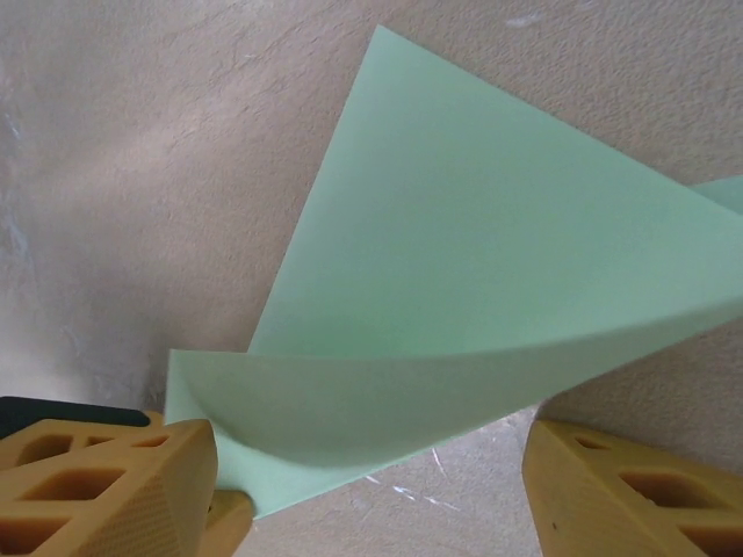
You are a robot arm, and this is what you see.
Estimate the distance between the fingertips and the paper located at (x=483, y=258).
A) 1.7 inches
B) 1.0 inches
A
